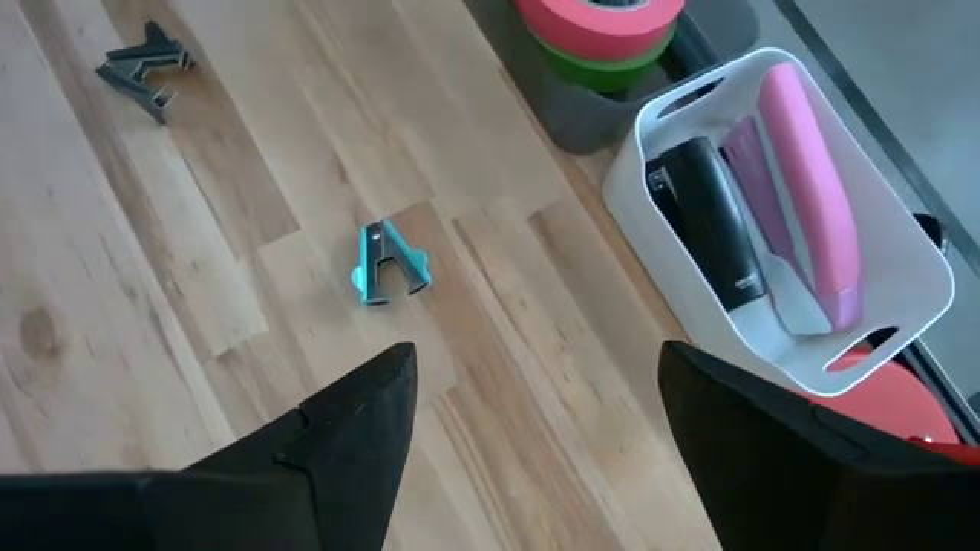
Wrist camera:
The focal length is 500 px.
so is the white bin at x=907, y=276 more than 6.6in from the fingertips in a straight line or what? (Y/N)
Y.
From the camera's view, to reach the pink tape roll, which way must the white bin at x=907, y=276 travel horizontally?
left
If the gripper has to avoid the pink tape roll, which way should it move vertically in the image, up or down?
down
